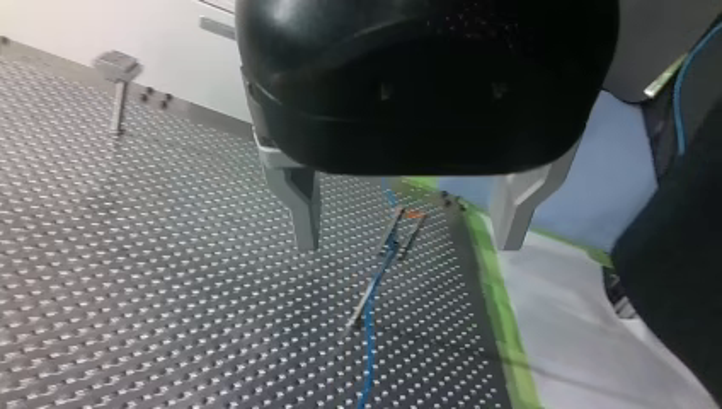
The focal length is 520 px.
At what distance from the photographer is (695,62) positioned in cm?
124.0

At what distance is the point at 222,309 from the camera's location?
53.6cm

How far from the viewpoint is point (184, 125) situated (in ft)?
2.577

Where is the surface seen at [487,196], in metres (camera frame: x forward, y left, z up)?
(1.128, -0.263, 0.052)

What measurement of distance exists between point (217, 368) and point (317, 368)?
100mm

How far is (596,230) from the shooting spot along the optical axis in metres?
1.135

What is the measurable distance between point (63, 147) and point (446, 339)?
525 mm

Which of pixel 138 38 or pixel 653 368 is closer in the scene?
pixel 653 368

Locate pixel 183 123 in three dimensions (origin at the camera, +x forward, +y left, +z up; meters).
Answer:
(0.790, 0.280, 0.148)

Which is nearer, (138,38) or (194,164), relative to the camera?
(194,164)

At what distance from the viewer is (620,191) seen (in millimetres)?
1199

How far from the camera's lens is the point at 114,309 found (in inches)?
19.07

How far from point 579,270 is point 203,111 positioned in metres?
0.721

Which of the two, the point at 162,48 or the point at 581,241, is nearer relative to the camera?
the point at 581,241

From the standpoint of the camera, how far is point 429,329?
25.18 inches

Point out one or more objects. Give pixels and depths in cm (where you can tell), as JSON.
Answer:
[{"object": "thin metal post", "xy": [361, 305], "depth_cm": 57.7}, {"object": "blue cable", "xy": [368, 365]}]

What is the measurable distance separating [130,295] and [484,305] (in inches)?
17.87

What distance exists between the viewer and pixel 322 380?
514mm
